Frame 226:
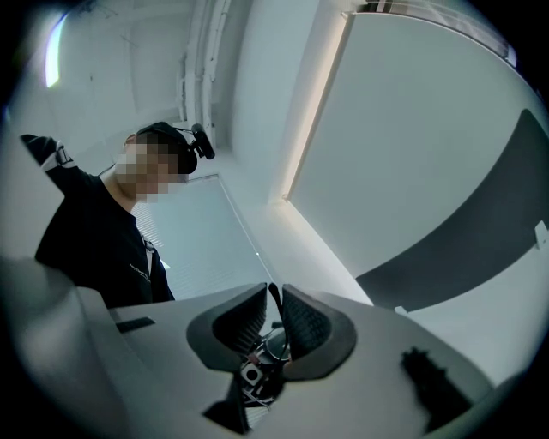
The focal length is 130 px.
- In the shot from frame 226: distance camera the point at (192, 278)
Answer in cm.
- 63.5 cm
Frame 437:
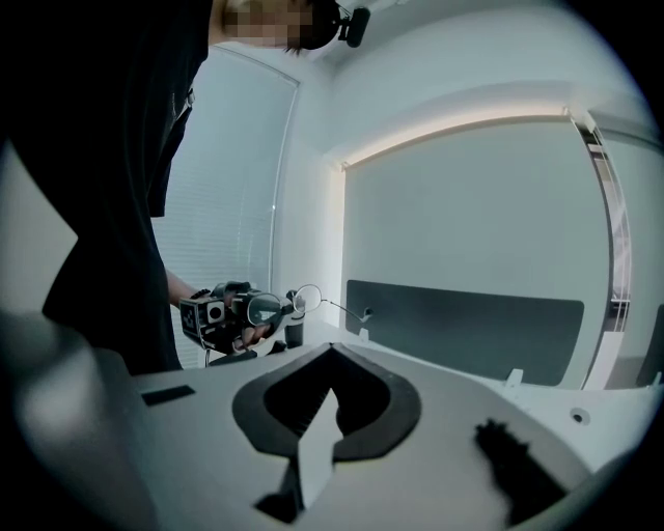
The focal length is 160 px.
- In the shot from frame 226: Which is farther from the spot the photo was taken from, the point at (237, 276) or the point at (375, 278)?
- The point at (237, 276)
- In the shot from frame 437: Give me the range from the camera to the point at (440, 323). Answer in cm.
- 38.4 cm
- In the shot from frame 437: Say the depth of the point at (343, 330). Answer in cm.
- 67.1 cm
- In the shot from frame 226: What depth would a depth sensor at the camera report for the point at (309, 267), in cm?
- 77.0 cm
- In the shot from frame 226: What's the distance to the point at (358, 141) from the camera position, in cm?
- 45.6 cm
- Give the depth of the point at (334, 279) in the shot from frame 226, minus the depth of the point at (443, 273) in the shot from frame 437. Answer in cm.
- 20.9 cm
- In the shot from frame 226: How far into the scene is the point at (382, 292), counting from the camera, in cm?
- 38.2 cm
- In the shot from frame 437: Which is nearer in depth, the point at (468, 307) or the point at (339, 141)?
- The point at (468, 307)
